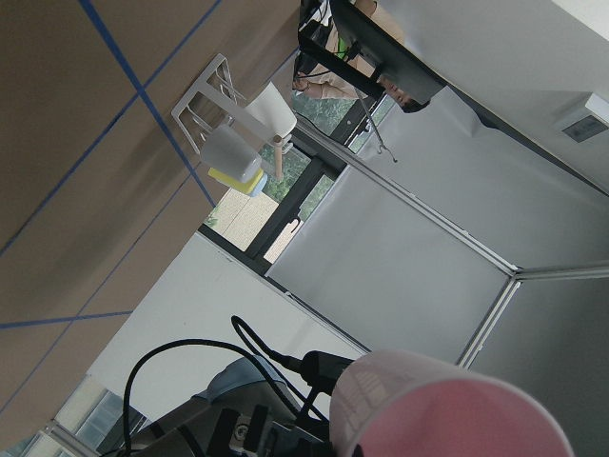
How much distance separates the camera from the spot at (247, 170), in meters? 0.72
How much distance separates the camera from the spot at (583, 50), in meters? 2.08
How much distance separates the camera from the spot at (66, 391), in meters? 1.22
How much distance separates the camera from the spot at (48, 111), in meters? 0.47
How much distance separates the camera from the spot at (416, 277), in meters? 2.74
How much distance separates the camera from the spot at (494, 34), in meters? 2.33
